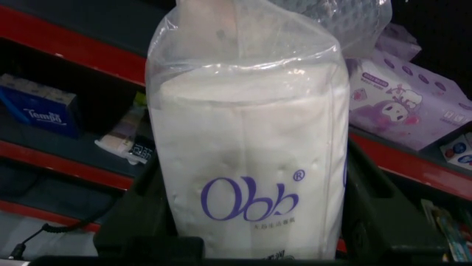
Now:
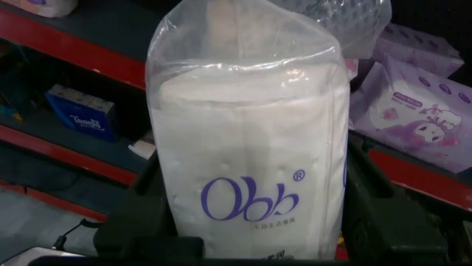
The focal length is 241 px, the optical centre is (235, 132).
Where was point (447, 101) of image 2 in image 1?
[409, 82]
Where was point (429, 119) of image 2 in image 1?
[394, 98]
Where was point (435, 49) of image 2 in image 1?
[396, 36]
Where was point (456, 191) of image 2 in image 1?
[418, 167]
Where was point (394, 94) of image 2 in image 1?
[363, 74]
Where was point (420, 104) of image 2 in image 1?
[386, 84]
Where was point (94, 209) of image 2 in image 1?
[58, 212]
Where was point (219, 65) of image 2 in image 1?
moved
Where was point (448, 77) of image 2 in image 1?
[410, 60]
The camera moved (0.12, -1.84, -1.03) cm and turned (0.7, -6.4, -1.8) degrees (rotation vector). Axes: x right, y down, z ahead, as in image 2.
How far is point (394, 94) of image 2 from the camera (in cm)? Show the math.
Same point in image 1: (363, 74)
Lens distortion: small
Corrected for the turn = (363, 74) rotated by (-0.7, 6.4, 1.8) degrees = (401, 78)
Shift in y = 78 − 94 = -16 px
Pixels from centre = 78 − 132 = -54 px
Depth = (focal length × move down − pixels from centre × move ahead) / shift = (241 × (-1.84) − (-54) × (-1.03)) / (-16) = (-443.44 − 55.62) / (-16) = -499.06 / (-16) = 31.2 cm
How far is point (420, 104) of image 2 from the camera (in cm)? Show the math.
Same point in image 1: (386, 84)
Lens distortion: small
Corrected for the turn = (386, 84) rotated by (-0.7, 6.4, 1.8) degrees = (428, 89)
Shift in y = 89 − 104 = -15 px
Pixels from centre = 89 − 132 = -43 px
Depth = (focal length × move down − pixels from centre × move ahead) / shift = (241 × (-1.84) − (-43) × (-1.03)) / (-15) = (-443.44 − 44.29) / (-15) = -487.73 / (-15) = 32.5 cm
